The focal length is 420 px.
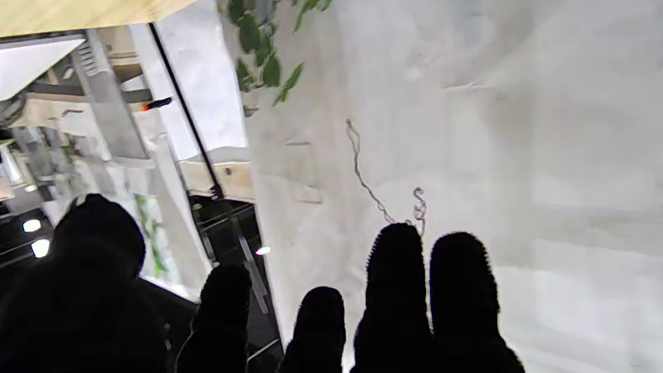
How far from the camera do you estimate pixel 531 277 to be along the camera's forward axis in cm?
55.2

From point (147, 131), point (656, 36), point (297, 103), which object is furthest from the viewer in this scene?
point (147, 131)

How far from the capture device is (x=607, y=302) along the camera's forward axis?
19.51 inches

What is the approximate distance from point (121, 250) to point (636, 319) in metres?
0.562

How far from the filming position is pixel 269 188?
988mm

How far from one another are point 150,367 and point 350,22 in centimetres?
69.7

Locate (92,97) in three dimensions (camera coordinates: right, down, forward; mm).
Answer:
(-1073, -398, 1807)

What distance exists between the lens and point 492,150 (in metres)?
0.558

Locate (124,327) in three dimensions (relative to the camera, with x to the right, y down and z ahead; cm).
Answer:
(-3.1, 2.1, 6.0)

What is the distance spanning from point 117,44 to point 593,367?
1554mm

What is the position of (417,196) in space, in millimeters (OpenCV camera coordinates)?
(130, 16, 660)

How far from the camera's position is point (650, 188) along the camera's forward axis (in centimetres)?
44.7

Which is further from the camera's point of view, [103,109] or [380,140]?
[103,109]

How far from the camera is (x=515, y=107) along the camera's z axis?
0.526 metres

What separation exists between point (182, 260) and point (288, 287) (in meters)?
1.028

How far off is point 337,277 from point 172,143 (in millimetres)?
937

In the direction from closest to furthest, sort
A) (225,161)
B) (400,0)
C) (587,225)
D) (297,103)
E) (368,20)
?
(587,225)
(400,0)
(368,20)
(297,103)
(225,161)

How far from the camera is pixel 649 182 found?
1.463 ft

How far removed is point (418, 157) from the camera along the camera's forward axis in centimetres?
64.8

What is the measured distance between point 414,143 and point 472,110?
0.345 ft

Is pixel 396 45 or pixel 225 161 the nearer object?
pixel 396 45

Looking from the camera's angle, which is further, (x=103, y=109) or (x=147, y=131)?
(x=103, y=109)

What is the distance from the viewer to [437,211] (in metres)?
0.640
